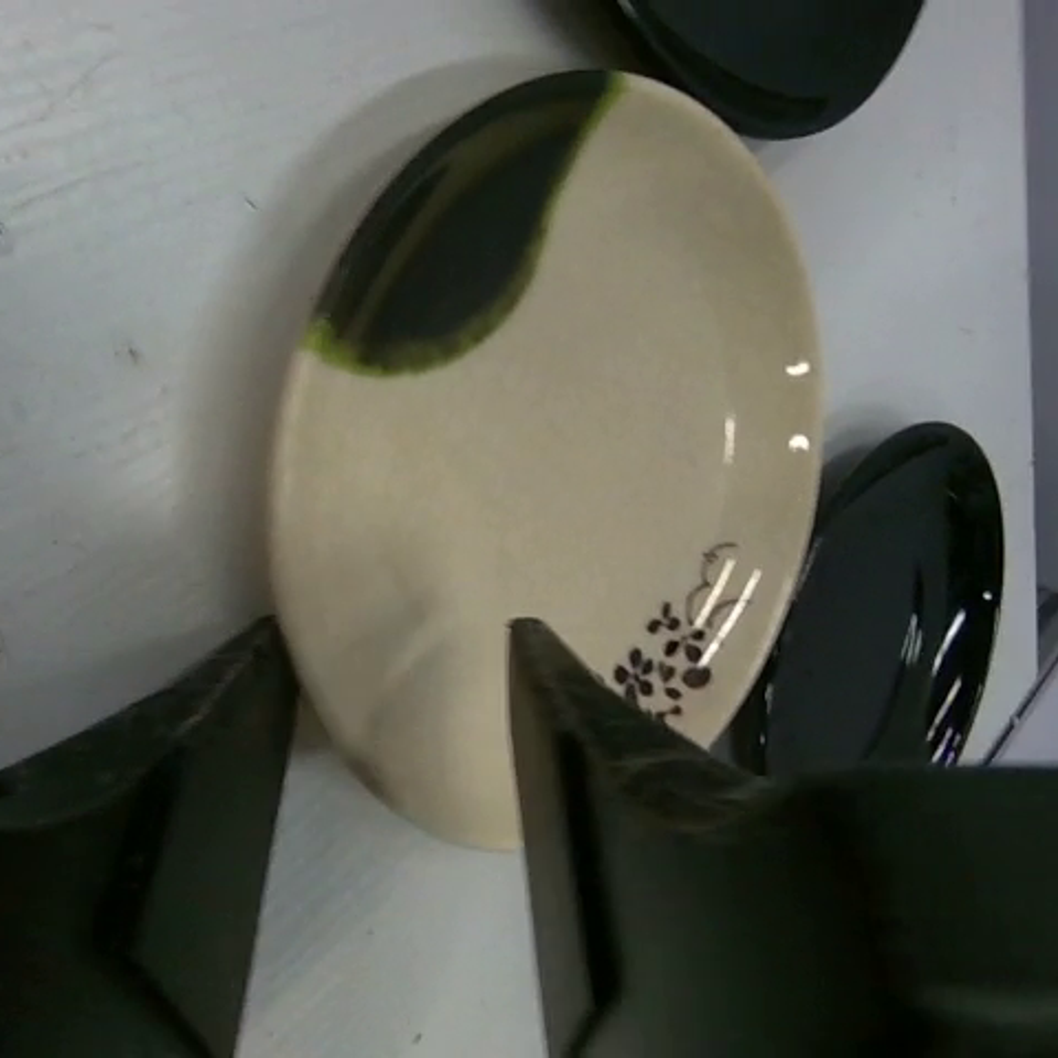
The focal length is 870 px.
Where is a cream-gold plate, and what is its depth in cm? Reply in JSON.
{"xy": [556, 419], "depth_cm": 18.2}
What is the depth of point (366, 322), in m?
0.143
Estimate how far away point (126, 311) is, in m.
0.125
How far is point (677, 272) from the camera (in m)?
0.196
